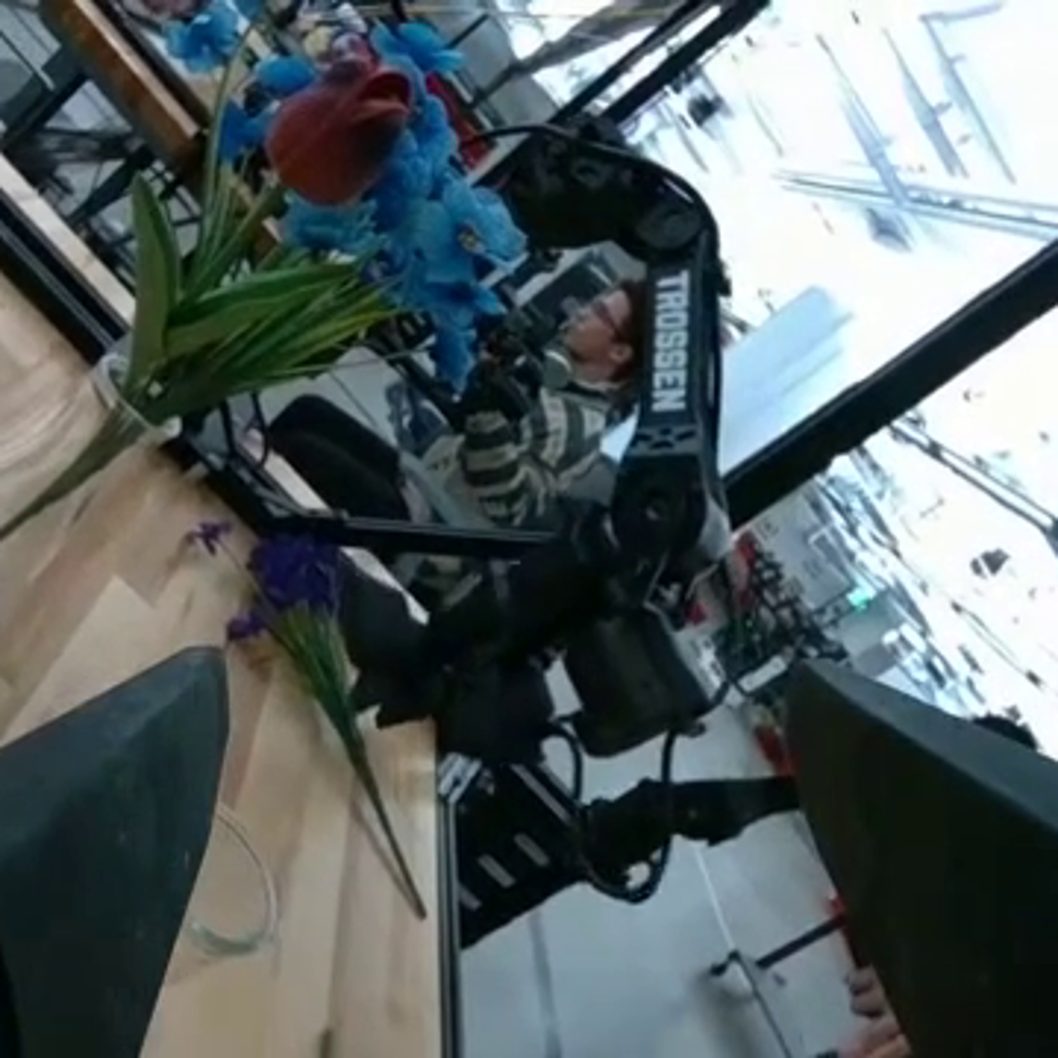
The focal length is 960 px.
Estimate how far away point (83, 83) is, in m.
1.702
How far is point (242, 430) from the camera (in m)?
0.886
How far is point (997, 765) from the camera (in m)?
0.079
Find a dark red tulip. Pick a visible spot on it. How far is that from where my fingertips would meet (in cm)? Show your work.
Where the fingertips would meet: at (520, 703), depth ≈ 11.0 cm
Dark red tulip: at (339, 127), depth ≈ 29.2 cm
Forward = object depth - fingertip depth = 29.2 - 11.0 = 18.2 cm
Right of the fingertips ≈ -3.9 cm
Down from the fingertips ≈ -14.5 cm
Straight-line distance = √(forward² + right² + down²) = √(18.2² + (-3.9)² + (-14.5)²) = 23.6 cm
